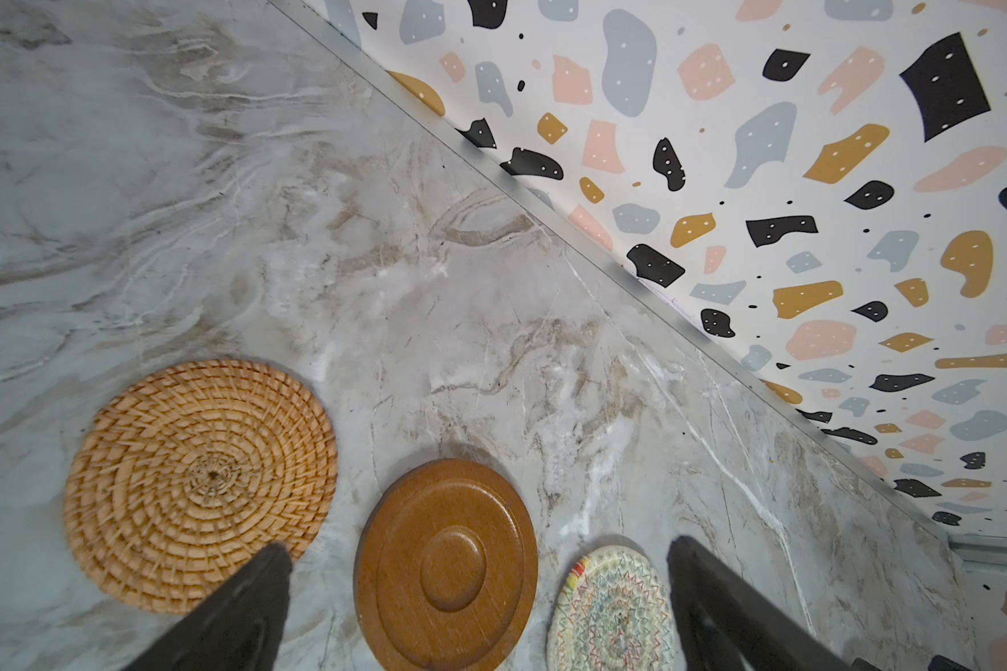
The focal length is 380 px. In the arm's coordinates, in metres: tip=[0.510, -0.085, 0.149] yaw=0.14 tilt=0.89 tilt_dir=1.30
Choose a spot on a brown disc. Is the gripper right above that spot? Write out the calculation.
Brown disc: pixel (447, 548)
Spot straight below the gripper: (362, 527)
Gap right in the picture: about 0.049 m
Gap up in the picture: about -0.013 m
Picture right, in the arm's axes = (cos(yaw), sin(yaw)) = (cos(0.14), sin(0.14)) = (0.990, 0.140)
Picture up, in the arm's axes = (-sin(yaw), cos(yaw)) = (-0.140, 0.990)
Move = gap right * picture right + gap up * picture up = 0.049 * (0.990, 0.140) + (-0.013) * (-0.140, 0.990) = (0.050, -0.006) m
Goal = tip + move = (0.510, -0.085) + (0.050, -0.006) = (0.560, -0.091) m
Distance to move = sqrt(0.050^2 + (-0.006)^2) = 0.050 m
Lined up (within 0.02 m)? 0.050 >= 0.02, so no
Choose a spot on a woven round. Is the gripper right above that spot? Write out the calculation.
Woven round: pixel (204, 472)
Spot straight below the gripper: (362, 527)
Gap right in the picture: about -0.075 m
Gap up in the picture: about 0.025 m
Picture right, in the arm's axes = (cos(yaw), sin(yaw)) = (cos(0.14), sin(0.14)) = (0.990, 0.140)
Picture up, in the arm's axes = (-sin(yaw), cos(yaw)) = (-0.140, 0.990)
Move = gap right * picture right + gap up * picture up = -0.075 * (0.990, 0.140) + 0.025 * (-0.140, 0.990) = (-0.078, 0.014) m
Goal = tip + move = (0.510, -0.085) + (-0.078, 0.014) = (0.432, -0.071) m
Distance to move = sqrt((-0.078)^2 + 0.014^2) = 0.079 m
Lined up (within 0.02 m)? 0.079 >= 0.02, so no
